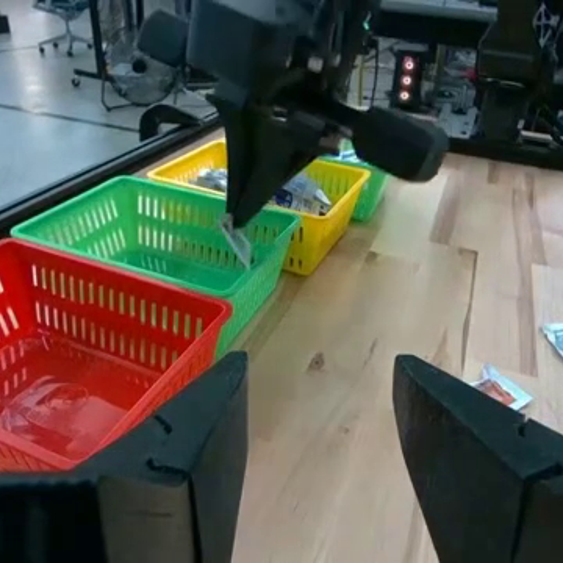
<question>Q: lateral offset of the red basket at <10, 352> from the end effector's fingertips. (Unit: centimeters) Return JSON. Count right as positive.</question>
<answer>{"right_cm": -17.7}</answer>
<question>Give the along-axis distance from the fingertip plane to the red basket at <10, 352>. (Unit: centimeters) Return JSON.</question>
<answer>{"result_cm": 18.1}</answer>
